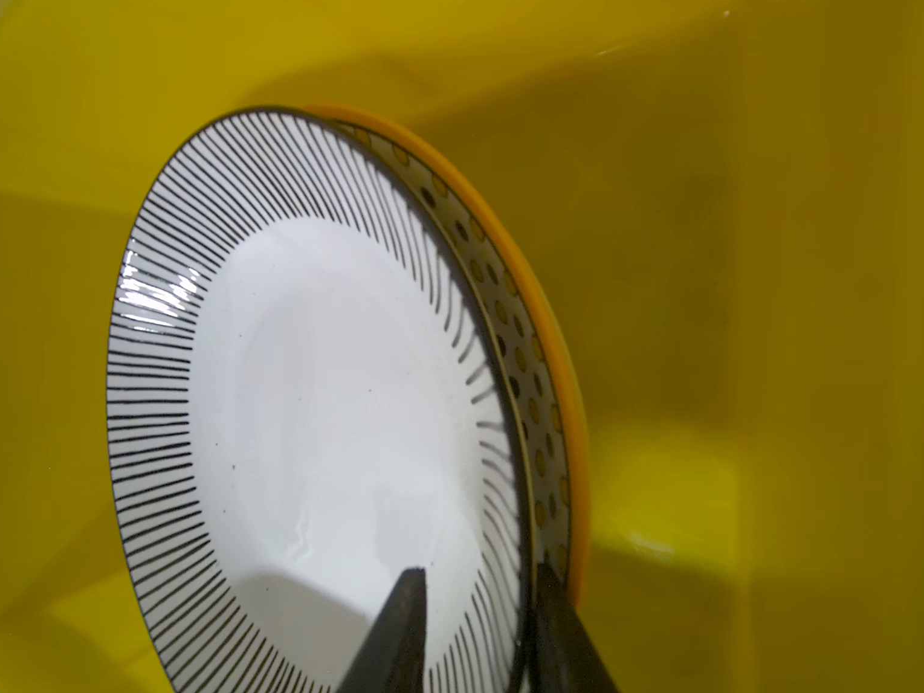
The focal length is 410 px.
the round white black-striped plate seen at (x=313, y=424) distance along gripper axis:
2.7 inches.
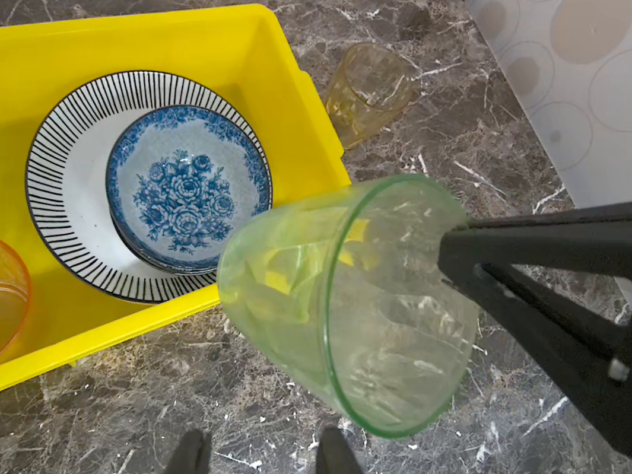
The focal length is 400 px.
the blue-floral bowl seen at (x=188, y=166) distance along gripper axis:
10.1 inches.
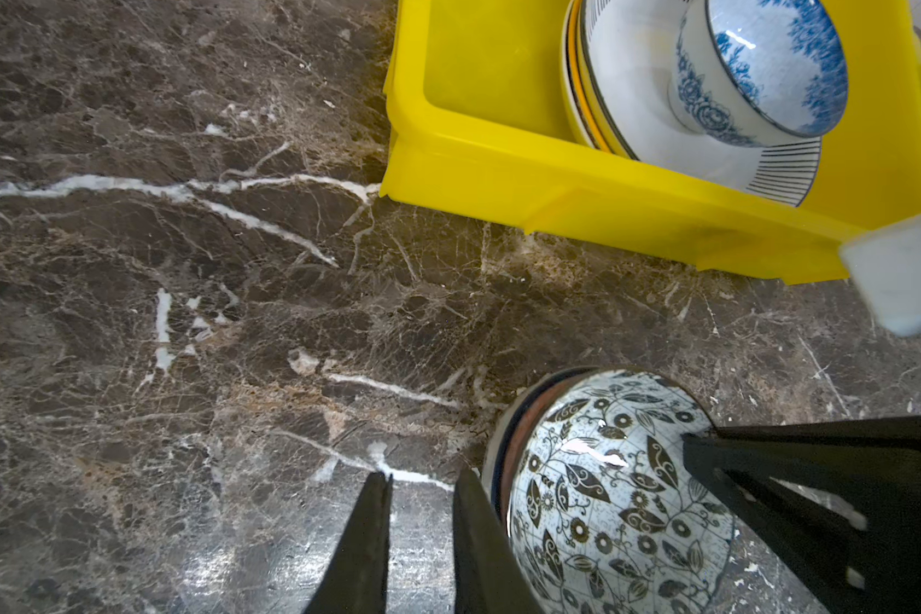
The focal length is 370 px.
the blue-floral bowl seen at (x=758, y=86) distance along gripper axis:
9.4 inches.
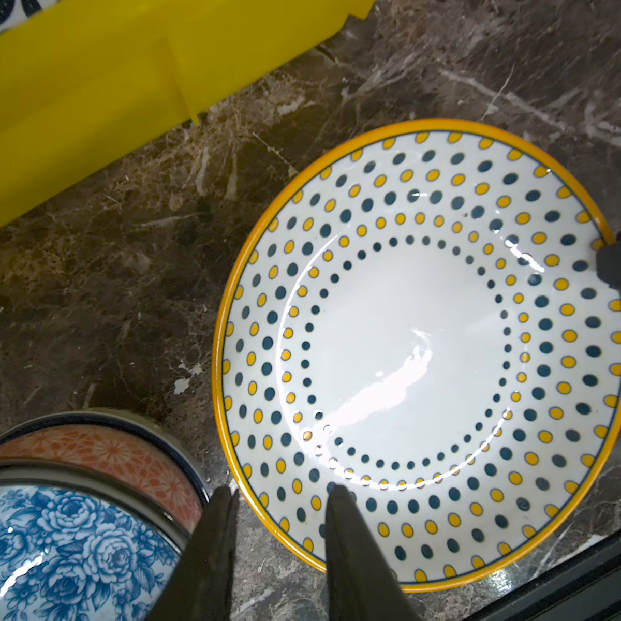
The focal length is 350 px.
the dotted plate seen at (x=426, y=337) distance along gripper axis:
3.9 inches.
